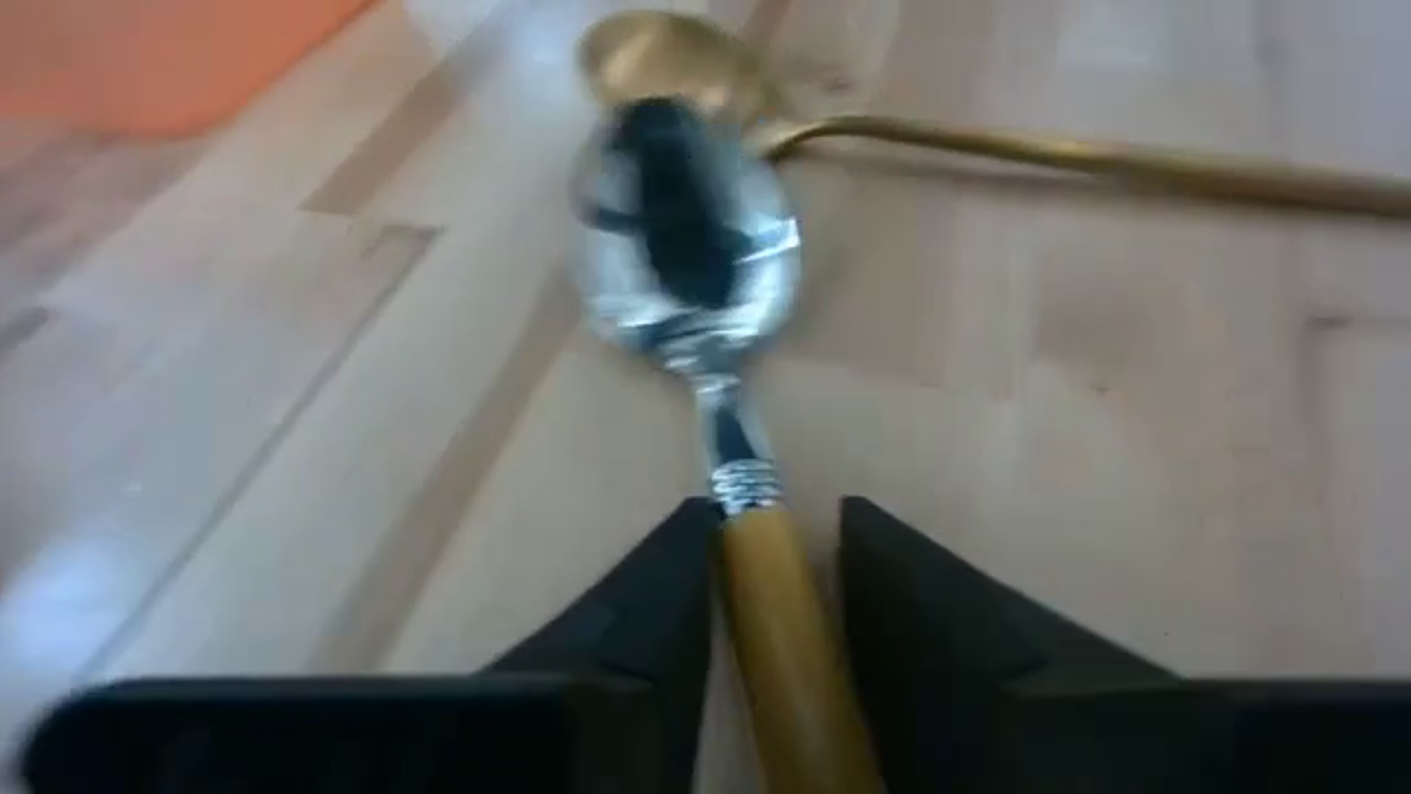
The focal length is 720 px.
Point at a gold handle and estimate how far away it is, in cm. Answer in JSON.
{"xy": [810, 735], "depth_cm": 8.2}
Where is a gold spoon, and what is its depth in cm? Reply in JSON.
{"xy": [653, 54], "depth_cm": 14.8}
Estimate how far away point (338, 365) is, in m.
0.136
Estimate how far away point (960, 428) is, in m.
0.114
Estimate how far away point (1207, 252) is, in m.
0.130
